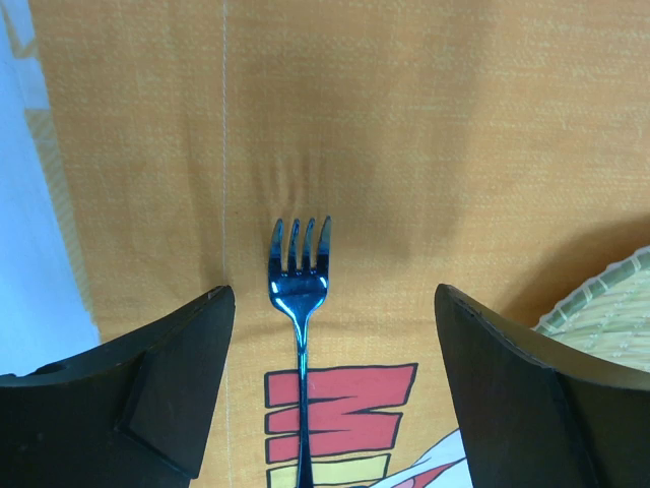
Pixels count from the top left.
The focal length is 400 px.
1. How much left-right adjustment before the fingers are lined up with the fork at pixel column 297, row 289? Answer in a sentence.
The off-center distance of the fork at pixel column 297, row 289 from the gripper centerline is 1.4 centimetres to the left.
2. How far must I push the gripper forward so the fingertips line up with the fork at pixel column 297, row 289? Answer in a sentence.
Measured along the approach axis, the fingertips are short of the fork at pixel column 297, row 289 by 0.7 centimetres.
